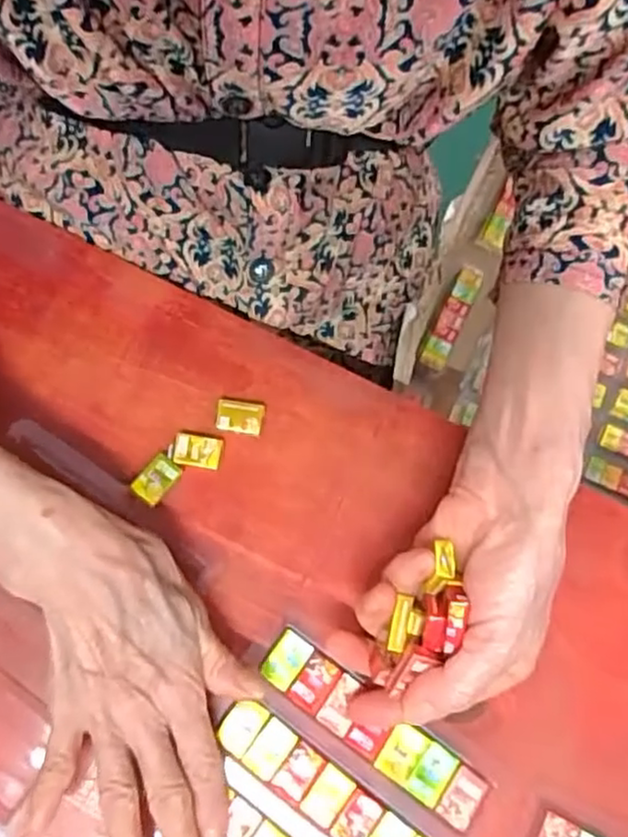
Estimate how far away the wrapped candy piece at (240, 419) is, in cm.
35.7
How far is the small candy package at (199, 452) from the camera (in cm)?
35.4
